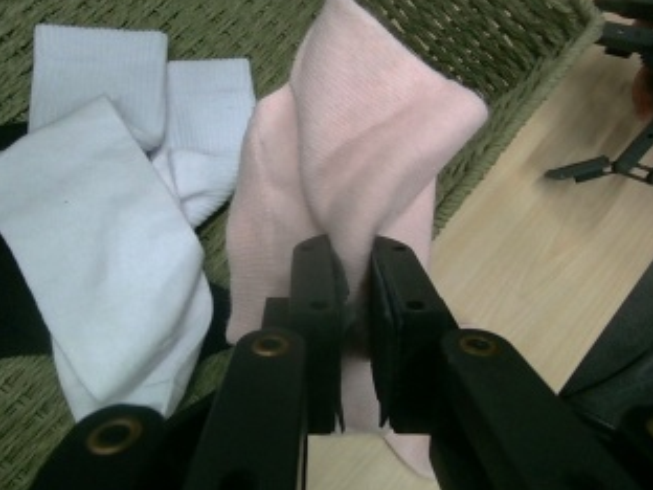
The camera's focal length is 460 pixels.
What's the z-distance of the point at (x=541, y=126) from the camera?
0.350 metres
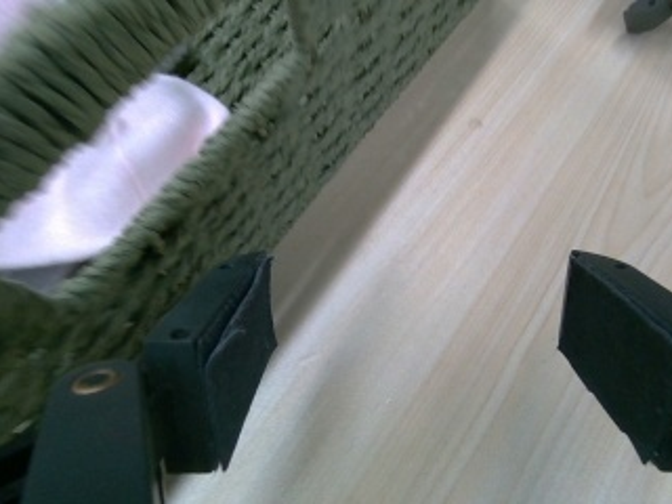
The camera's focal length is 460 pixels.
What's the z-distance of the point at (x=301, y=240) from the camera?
0.180 metres
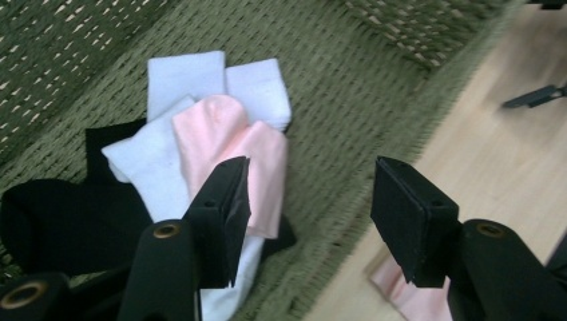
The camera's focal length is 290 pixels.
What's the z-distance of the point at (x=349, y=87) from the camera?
0.279 metres
